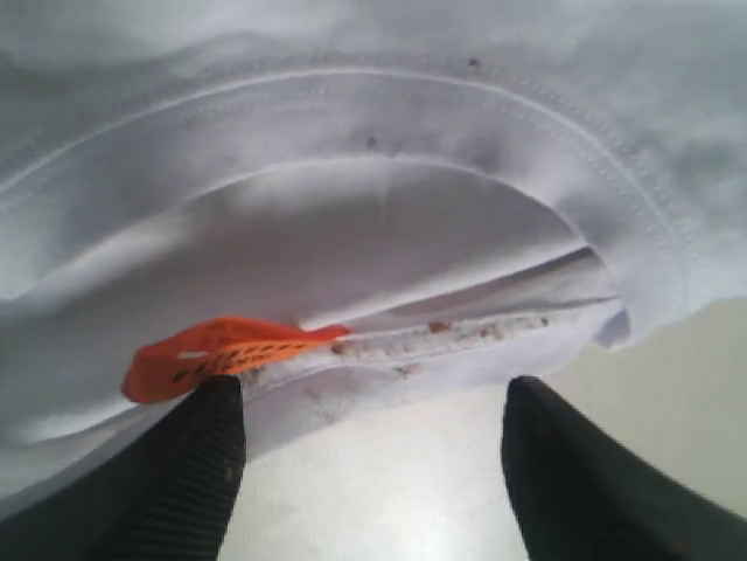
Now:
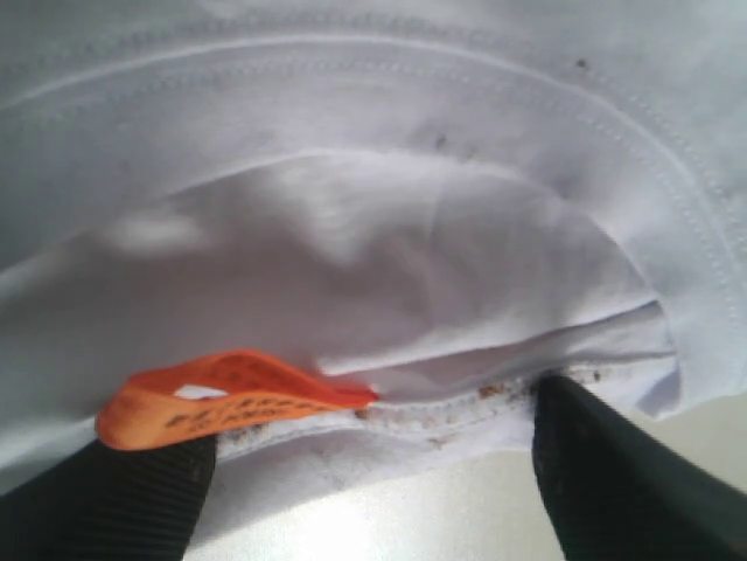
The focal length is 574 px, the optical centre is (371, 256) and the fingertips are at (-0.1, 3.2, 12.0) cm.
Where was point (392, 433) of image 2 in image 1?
[364, 363]
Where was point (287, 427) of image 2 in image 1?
[280, 371]
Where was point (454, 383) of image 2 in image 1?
[409, 318]
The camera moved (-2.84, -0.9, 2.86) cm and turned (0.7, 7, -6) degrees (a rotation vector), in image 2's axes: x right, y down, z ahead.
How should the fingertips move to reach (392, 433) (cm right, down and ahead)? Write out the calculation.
Match in image 1: (364, 363)
Lens distortion: small
With the camera's turn undone = (364, 363) rotated by (-0.7, -7, 6) degrees = (282, 366)
Shift in x = 282 - 392 = -110 px
Pixels from centre = 282 - 371 = -89 px
Depth = (focal length * move right - pixels from centre * move ahead) / shift = (574 * (-2.84) - (-89) * 2.86) / (-110) = (-1630.16 - (-254.54)) / (-110) = -1375.62 / (-110) = 12.5 cm
Right of the camera = (x - centre x) * depth / focal length = (392 - 371) * 12.5 / 574 = 0.5 cm
Down from the camera = (y - centre y) * depth / focal length = (433 - 256) * 12.5 / 574 = 3.9 cm
Offset = (right, down, depth) - fingertips = (0.5, 3.9, 12.5) - (-0.1, 3.2, 12.0) = (0.6, 0.7, 0.5) cm
Between the fingers? yes
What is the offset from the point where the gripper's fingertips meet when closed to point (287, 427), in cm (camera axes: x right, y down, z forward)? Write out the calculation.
Match in image 1: (280, 371)
Lens distortion: small
With the camera's turn undone = (280, 371) rotated by (-0.7, -7, 6) degrees = (194, 368)
Shift in x = 194 - 287 = -93 px
Pixels from centre = 194 - 371 = -177 px
Depth = (focal length * move right - pixels from centre * move ahead) / shift = (574 * (-2.84) - (-177) * 2.86) / (-93) = (-1630.16 - (-506.22)) / (-93) = -1123.94 / (-93) = 12.1 cm
Right of the camera = (x - centre x) * depth / focal length = (287 - 371) * 12.1 / 574 = -1.8 cm
Down from the camera = (y - centre y) * depth / focal length = (427 - 256) * 12.1 / 574 = 3.6 cm
Offset = (right, down, depth) - fingertips = (-1.8, 3.6, 12.1) - (-0.1, 3.2, 12.0) = (-1.7, 0.4, 0.1) cm
Between the fingers? yes
